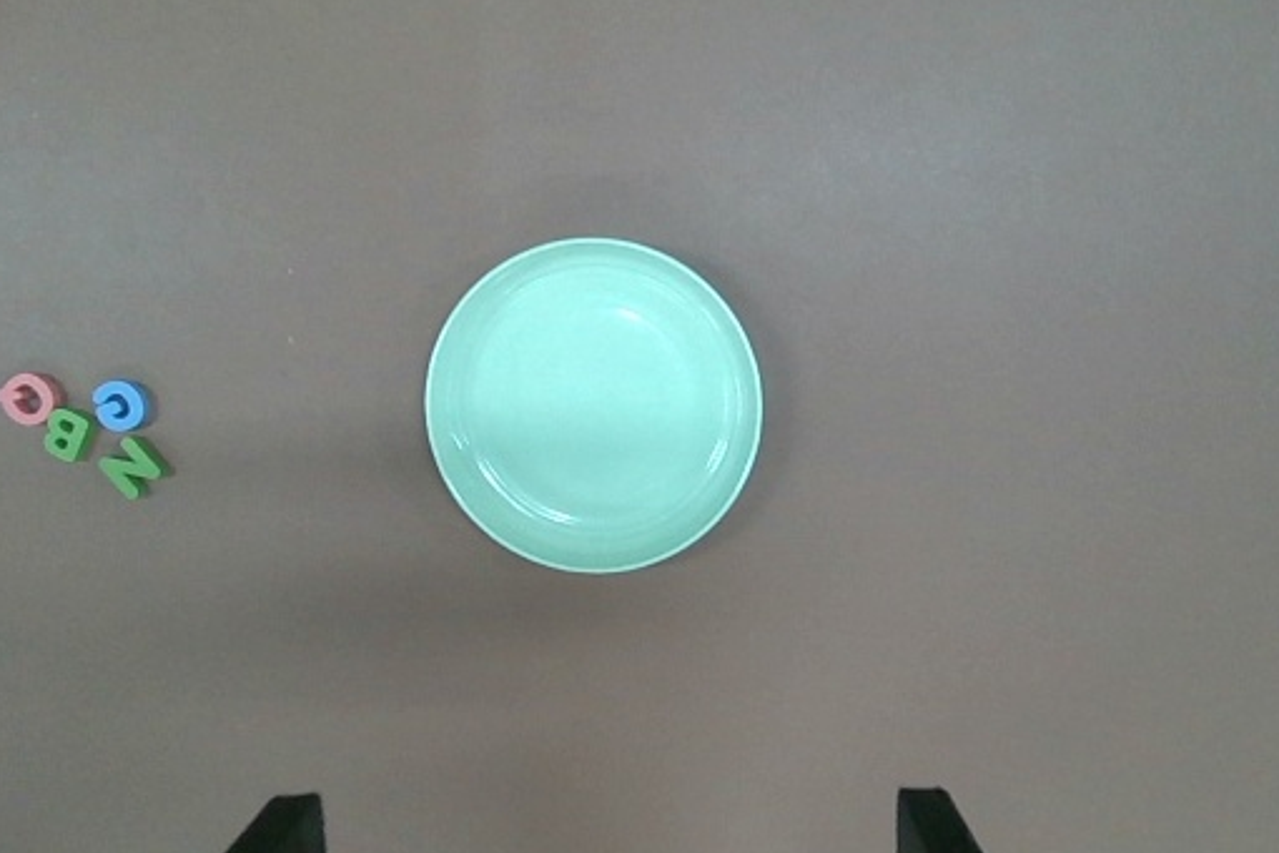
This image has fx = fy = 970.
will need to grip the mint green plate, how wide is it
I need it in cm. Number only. 20
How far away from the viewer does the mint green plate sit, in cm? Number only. 59
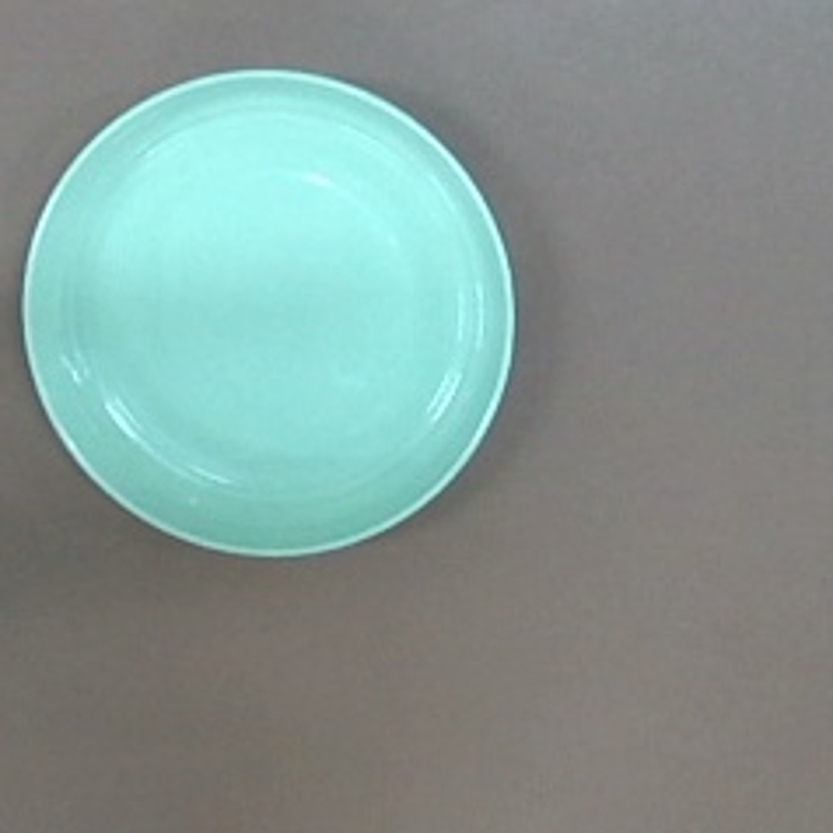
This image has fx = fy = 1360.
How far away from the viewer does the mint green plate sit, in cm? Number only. 57
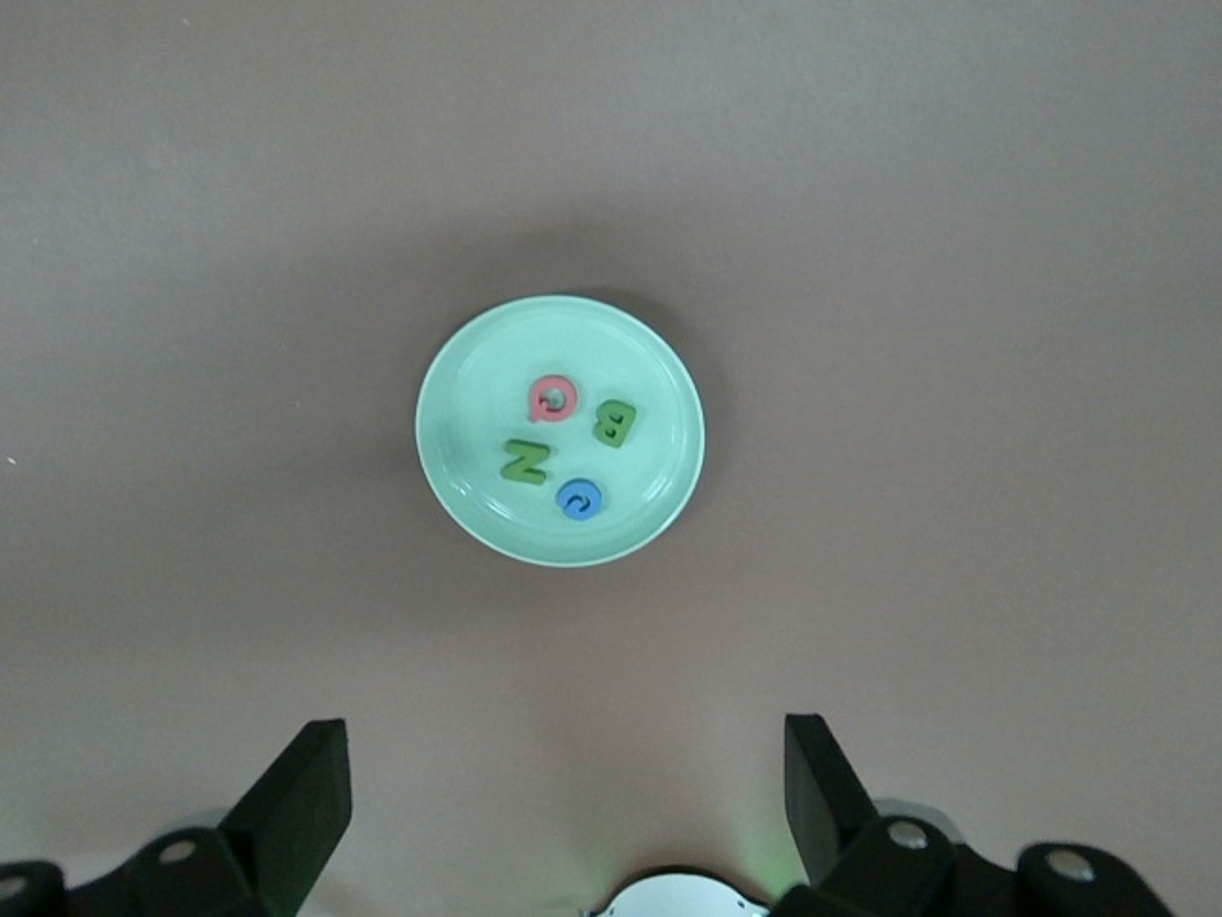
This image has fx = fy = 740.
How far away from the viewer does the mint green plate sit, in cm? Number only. 52
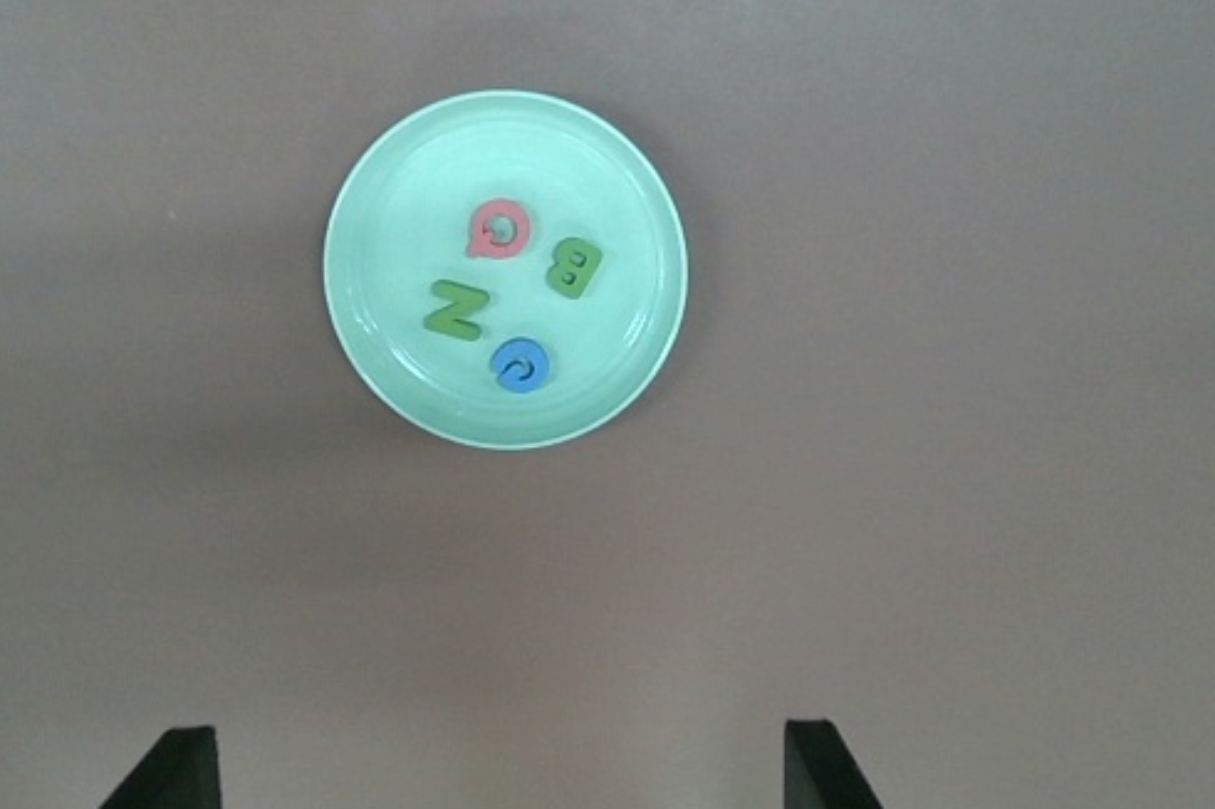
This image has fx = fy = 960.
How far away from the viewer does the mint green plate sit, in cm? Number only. 54
